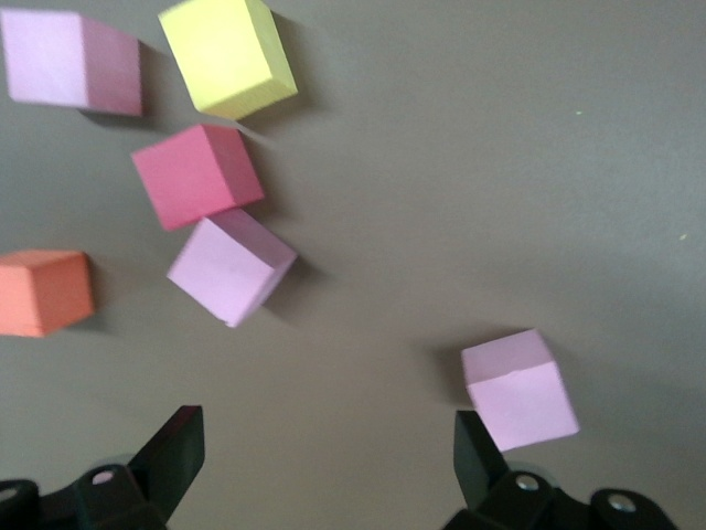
In this photo, which edge of the yellow block at (224, 41) faces toward the pink block at (513, 378): left or right?

Right.

In image pixels, stepping by dx = x of the yellow block at (224, 41) minus x of the pink block at (513, 378) moves you which way, left or right?

Left.

